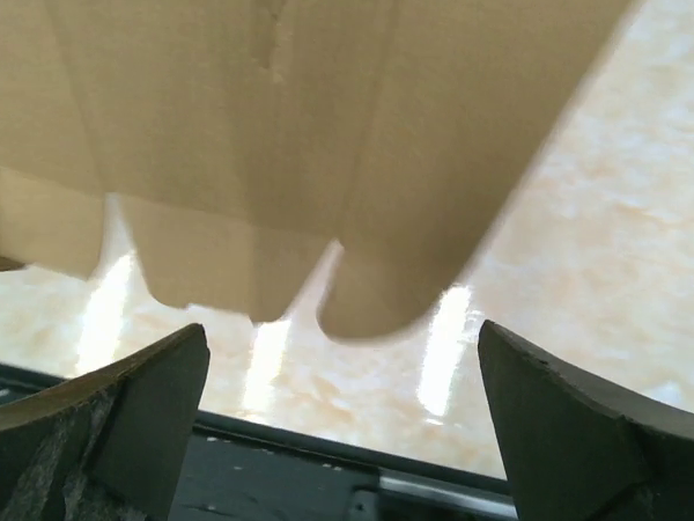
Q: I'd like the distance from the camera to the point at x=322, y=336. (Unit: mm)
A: 395
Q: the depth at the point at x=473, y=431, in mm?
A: 391
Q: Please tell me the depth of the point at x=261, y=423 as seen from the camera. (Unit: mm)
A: 394
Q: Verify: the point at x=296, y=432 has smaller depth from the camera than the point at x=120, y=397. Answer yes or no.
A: no
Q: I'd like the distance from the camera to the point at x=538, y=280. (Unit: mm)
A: 395
